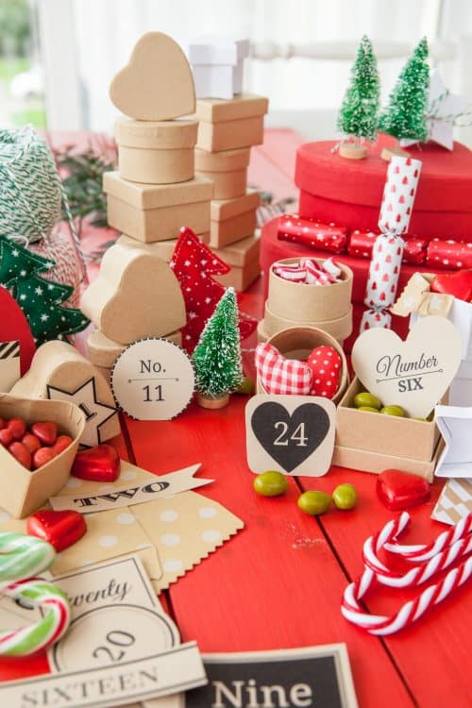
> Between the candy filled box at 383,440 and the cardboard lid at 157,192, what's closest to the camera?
the candy filled box
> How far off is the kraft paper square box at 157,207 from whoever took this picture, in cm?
Approximately 84.7 centimeters.
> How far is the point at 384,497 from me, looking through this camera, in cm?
Looks like 69.5 centimeters.
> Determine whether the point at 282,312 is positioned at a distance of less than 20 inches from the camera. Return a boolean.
False
